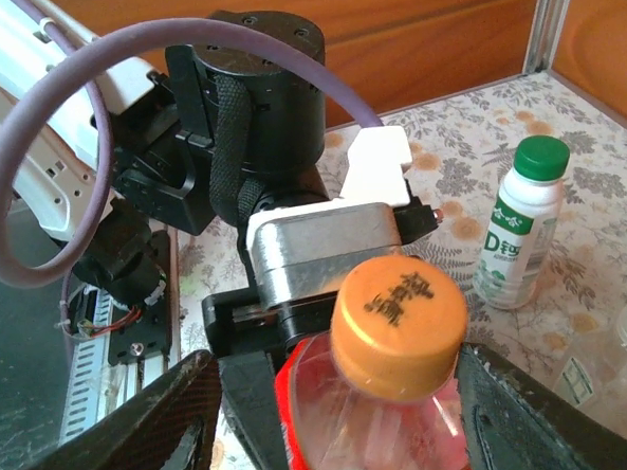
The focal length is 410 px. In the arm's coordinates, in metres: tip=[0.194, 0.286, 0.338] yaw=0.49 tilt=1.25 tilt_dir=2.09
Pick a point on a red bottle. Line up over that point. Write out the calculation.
Red bottle: pixel (338, 420)
Spot straight below the gripper: (339, 365)
Offset right in the image ≈ -0.003 m
Offset up in the image ≈ -0.002 m
Image right, in the arm's axes = (cos(yaw), sin(yaw)) = (cos(0.49), sin(0.49)) = (0.882, 0.471)
Image up, in the arm's axes = (-sin(yaw), cos(yaw)) = (-0.471, 0.882)
Move = offset right × image right + offset up × image up = -0.003 × (0.882, 0.471) + (-0.002) × (-0.471, 0.882) = (-0.002, -0.003) m
New position = tip + move = (0.194, 0.286) + (-0.002, -0.003) = (0.192, 0.283) m
Length of the move = √((-0.002)² + (-0.003)²) = 0.004 m
Lined up to begin with (within 0.02 m)? 0.004 < 0.02, so yes
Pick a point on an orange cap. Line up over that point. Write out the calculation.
Orange cap: pixel (401, 313)
Spot straight below the gripper: (339, 365)
Offset right in the image ≈ 0.015 m
Offset up in the image ≈ 0.005 m
Image right, in the arm's axes = (cos(yaw), sin(yaw)) = (cos(0.49), sin(0.49)) = (0.882, 0.471)
Image up, in the arm's axes = (-sin(yaw), cos(yaw)) = (-0.471, 0.882)
Move = offset right × image right + offset up × image up = 0.015 × (0.882, 0.471) + 0.005 × (-0.471, 0.882) = (0.011, 0.011) m
New position = tip + move = (0.194, 0.286) + (0.011, 0.011) = (0.205, 0.297) m
Length of the move = √(0.011² + 0.011²) = 0.016 m
Lined up to begin with (within 0.02 m)? 0.016 < 0.02, so yes
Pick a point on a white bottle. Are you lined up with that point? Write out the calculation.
White bottle: pixel (516, 245)
Spot straight below the gripper: (339, 365)
Offset right in the image ≈ 0.147 m
Offset up in the image ≈ 0.207 m
Image right, in the arm's axes = (cos(yaw), sin(yaw)) = (cos(0.49), sin(0.49)) = (0.882, 0.471)
Image up, in the arm's axes = (-sin(yaw), cos(yaw)) = (-0.471, 0.882)
Move = offset right × image right + offset up × image up = 0.147 × (0.882, 0.471) + 0.207 × (-0.471, 0.882) = (0.032, 0.252) m
New position = tip + move = (0.194, 0.286) + (0.032, 0.252) = (0.226, 0.538) m
Length of the move = √(0.032² + 0.252²) = 0.254 m
Lined up (within 0.02 m)? 0.254 ≥ 0.02, so no
